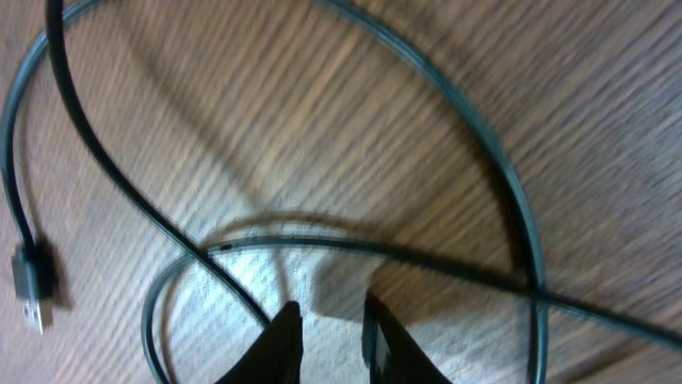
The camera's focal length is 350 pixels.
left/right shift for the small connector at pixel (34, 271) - Left by 0.119m.
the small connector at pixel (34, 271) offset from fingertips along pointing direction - 0.036m.
